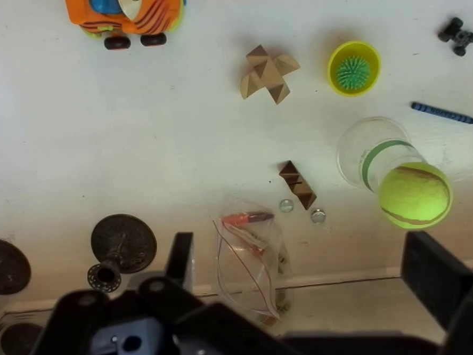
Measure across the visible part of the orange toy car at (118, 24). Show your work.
Actual span ~ 10.4 cm
Endpoints: (77, 24), (178, 24)
Apparent span = 178 - 77 = 101 px
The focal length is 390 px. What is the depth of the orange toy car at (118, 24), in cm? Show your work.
Distance = focal length * actual span / apparent span = 390 * 10.4 / 101 = 40.2 cm
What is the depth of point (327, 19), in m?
0.444
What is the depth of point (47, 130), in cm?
50.0
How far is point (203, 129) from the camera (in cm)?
49.6
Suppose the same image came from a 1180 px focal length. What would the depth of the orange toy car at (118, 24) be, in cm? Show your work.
Distance = focal length * actual span / apparent span = 1180 * 10.4 / 101 = 121.5 cm
